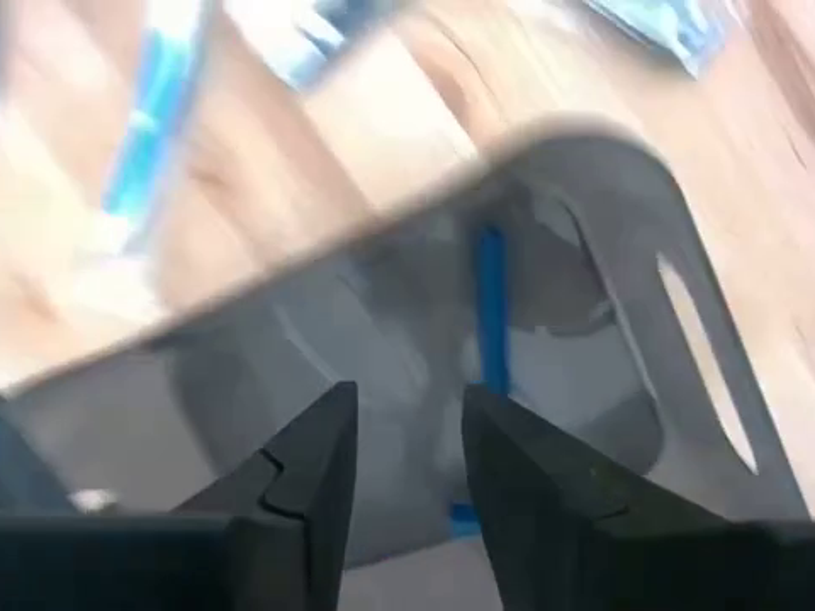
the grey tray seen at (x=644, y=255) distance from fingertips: 12.1 centimetres
